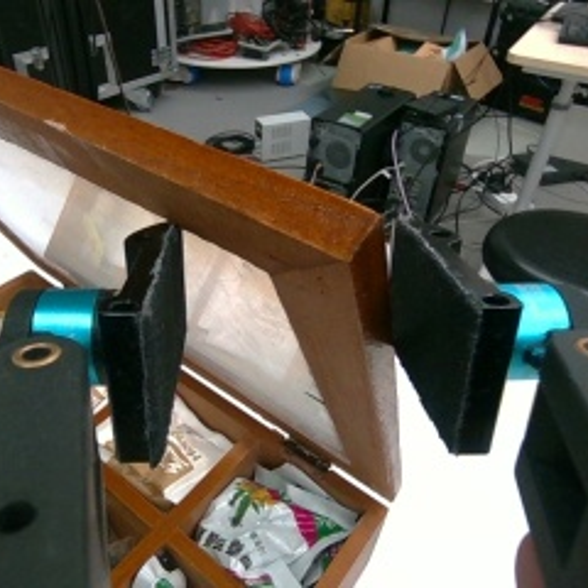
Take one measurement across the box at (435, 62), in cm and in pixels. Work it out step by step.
Physical size ≈ 66.0 cm
Edges: (341, 55), (495, 67)
Size in pixels = √((495 − 341)² + (67 − 55)²) = 154 px
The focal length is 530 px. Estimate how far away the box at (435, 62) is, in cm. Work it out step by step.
Distance from the camera = focal length × physical size ÷ size in pixels = 530 × 66.0 ÷ 154 = 227.1 cm
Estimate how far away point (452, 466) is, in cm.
29.8
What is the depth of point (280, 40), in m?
2.77
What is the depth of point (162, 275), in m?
0.10
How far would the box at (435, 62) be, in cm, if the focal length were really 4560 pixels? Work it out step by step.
Distance from the camera = focal length × physical size ÷ size in pixels = 4560 × 66.0 ÷ 154 = 1954.3 cm
